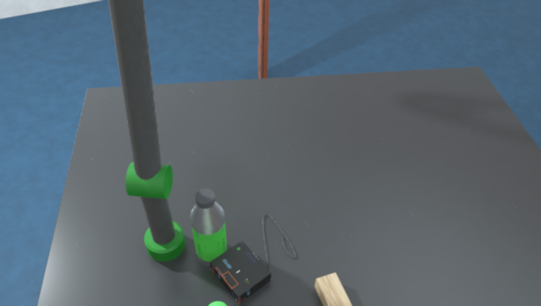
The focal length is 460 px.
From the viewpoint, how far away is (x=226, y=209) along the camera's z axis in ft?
2.92

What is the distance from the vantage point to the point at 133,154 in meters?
0.65

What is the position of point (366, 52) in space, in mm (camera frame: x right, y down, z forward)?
(574, -601, 2741)

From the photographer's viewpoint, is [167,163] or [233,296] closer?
[233,296]

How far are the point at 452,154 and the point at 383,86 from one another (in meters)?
0.26

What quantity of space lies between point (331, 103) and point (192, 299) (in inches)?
22.88

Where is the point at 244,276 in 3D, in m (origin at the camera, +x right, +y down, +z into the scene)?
(-0.044, 0.206, 0.763)

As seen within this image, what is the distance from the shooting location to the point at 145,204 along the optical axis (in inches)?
28.08

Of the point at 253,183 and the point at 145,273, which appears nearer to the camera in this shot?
the point at 145,273

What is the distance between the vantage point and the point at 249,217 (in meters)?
0.88

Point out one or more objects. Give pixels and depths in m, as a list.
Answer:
- box [240,271]: 0.769 m
- bottle [208,227]: 0.722 m

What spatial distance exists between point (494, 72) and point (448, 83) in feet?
5.57

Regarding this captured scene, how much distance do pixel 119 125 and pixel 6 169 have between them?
1.30m

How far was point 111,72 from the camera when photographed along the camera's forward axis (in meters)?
2.54

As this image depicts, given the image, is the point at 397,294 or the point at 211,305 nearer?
the point at 211,305

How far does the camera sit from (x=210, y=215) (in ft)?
2.35

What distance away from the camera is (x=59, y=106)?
7.658 ft

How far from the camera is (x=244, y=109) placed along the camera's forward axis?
43.03 inches
